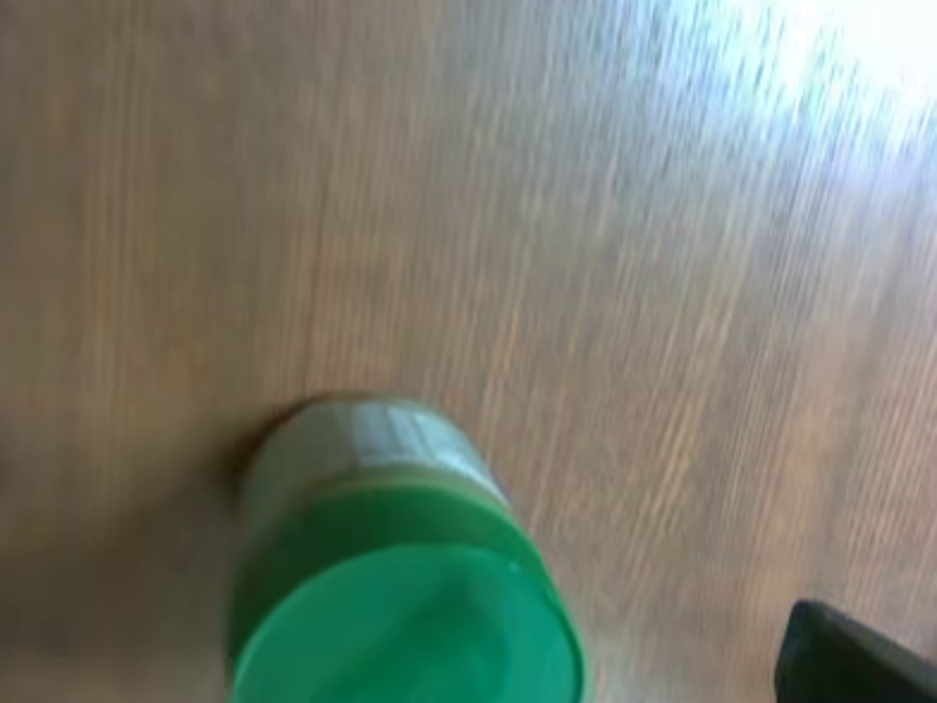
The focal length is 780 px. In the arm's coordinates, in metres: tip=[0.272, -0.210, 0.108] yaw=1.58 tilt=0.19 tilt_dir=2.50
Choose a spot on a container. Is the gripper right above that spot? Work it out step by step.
Container: at (405, 658)
Spot straight below the gripper: (331, 370)
Gap right in the picture ≈ 0.009 m
Gap up in the picture ≈ -0.029 m
Picture right, in the arm's axes = (cos(yaw), sin(yaw)) = (cos(1.58), sin(1.58)) = (-0.009, 1.000)
Picture up, in the arm's axes = (-sin(yaw), cos(yaw)) = (-1.000, -0.009)
Move = gap right × picture right + gap up × picture up = 0.009 × (-0.009, 1.000) + (-0.029) × (-1.000, -0.009) = (0.029, 0.009) m
Goal = tip + move = (0.272, -0.210) + (0.029, 0.009) = (0.301, -0.201) m
Length of the move = √(0.029² + 0.009²) = 0.030 m
Lined up (within 0.02 m)? 0.030 ≥ 0.02, so no
